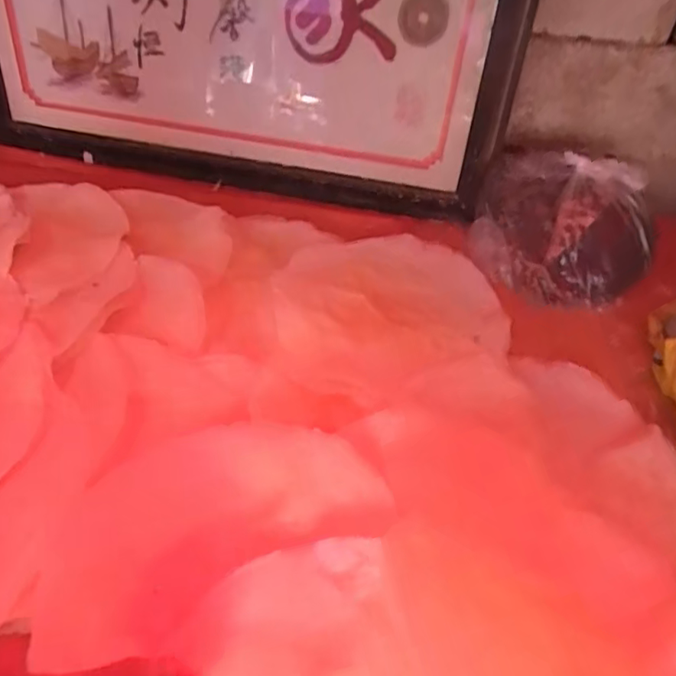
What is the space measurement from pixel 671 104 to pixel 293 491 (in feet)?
3.058

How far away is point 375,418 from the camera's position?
0.704 m

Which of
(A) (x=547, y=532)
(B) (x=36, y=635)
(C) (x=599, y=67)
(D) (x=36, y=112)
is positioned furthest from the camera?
(D) (x=36, y=112)

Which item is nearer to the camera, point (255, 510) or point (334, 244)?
point (255, 510)

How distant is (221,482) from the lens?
625mm

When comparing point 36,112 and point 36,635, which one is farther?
point 36,112

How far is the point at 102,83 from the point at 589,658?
1.114 m

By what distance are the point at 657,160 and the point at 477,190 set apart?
0.358m

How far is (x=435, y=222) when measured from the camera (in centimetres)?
102.9

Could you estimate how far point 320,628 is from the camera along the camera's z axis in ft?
1.759

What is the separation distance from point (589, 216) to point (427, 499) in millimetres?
545

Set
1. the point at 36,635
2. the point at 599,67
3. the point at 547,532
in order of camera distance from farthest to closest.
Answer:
1. the point at 599,67
2. the point at 547,532
3. the point at 36,635

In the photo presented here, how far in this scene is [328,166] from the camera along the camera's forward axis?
1067mm

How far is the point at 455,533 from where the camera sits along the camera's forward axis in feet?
1.949

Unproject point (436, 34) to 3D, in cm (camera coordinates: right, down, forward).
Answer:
(16.5, -50.9, 96.0)

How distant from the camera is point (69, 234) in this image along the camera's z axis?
928 millimetres

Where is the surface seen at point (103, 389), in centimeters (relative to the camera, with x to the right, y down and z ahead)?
(-29.2, 6.4, 71.4)

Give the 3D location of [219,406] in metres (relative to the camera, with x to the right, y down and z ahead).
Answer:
(-0.143, 0.083, 0.694)

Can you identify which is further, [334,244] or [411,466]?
[334,244]

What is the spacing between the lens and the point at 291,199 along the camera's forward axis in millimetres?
1086

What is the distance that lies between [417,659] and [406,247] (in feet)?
2.110

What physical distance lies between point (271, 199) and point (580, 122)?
1.905ft

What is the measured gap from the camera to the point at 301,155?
1.073 meters
